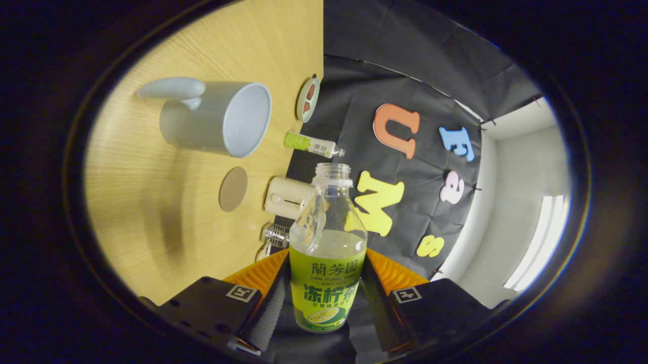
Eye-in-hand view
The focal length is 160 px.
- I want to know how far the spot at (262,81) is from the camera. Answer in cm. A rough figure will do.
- 24 cm
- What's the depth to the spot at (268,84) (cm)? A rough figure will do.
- 27 cm
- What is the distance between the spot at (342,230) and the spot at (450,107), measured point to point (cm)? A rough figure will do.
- 126 cm
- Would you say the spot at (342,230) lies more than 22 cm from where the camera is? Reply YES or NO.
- NO
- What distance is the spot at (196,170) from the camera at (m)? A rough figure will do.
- 0.17 m
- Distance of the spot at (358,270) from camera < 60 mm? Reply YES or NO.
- NO
